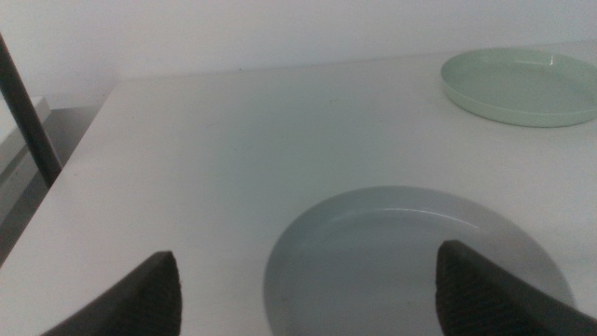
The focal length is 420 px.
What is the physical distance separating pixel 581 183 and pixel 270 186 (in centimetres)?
26.7

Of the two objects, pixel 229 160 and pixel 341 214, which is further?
pixel 229 160

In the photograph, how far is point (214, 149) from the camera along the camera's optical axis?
0.439 m

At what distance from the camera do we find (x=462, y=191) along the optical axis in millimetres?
360

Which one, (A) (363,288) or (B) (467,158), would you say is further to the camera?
(B) (467,158)

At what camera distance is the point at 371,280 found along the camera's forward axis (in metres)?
0.285

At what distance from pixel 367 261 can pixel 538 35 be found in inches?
19.63

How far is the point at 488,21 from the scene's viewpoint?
0.593 meters

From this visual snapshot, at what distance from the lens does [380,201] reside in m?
0.335

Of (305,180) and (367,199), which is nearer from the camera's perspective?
(367,199)

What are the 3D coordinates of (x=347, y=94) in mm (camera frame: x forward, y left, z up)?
(530, -56, 95)

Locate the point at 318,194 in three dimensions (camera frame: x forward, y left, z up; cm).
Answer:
(36.8, -1.4, -2.1)

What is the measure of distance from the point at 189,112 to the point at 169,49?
126mm

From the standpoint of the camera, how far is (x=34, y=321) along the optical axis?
0.276m

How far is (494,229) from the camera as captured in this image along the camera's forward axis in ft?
1.031

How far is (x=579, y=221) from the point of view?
32.1 cm

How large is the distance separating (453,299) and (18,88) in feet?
1.350
